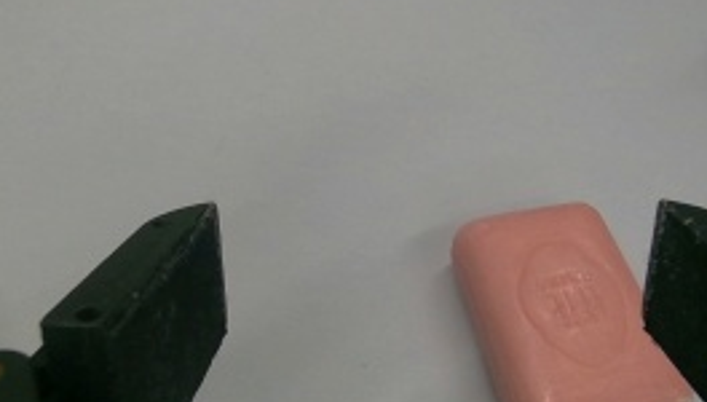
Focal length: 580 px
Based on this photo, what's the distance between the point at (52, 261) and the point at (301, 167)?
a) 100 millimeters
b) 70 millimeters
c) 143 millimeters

a

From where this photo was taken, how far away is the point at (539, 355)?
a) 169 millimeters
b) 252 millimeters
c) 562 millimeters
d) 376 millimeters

a

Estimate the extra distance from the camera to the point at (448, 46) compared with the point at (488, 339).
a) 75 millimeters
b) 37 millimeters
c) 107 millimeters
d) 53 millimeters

c

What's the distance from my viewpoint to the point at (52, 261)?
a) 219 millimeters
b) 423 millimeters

a

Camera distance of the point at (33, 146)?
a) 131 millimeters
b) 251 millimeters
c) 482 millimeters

b

